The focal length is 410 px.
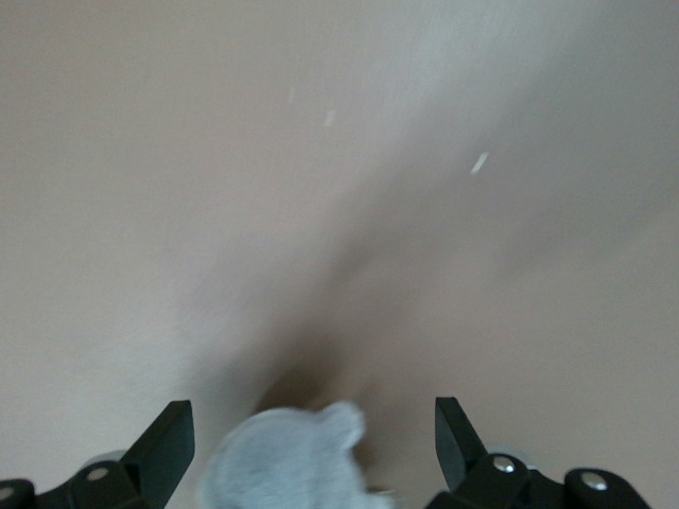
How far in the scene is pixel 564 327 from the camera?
24.4 centimetres

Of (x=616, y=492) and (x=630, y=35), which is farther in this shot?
(x=630, y=35)

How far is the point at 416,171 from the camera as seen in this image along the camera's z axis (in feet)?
0.765

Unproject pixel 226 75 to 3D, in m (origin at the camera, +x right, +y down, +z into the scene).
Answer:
(-0.065, -0.102, 0.231)

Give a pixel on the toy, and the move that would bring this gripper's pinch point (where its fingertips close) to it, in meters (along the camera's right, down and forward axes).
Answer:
(285, 458), offset (-0.017, 0.041, 0.039)

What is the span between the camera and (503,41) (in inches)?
8.55

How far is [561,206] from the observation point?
0.757 ft

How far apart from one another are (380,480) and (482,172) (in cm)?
20.7

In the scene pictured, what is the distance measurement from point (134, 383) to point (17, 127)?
0.565ft

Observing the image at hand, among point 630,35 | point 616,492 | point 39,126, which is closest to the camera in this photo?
point 616,492

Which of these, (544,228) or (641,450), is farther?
(641,450)

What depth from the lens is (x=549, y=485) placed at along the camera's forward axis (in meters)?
0.103

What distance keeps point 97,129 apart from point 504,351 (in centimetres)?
27.7

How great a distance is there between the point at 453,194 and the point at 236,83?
0.455 feet

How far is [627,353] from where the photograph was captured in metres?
0.244

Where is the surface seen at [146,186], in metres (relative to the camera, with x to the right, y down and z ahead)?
(-0.116, -0.042, 0.244)

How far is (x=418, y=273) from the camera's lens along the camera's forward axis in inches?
9.61

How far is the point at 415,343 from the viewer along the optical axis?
0.252m
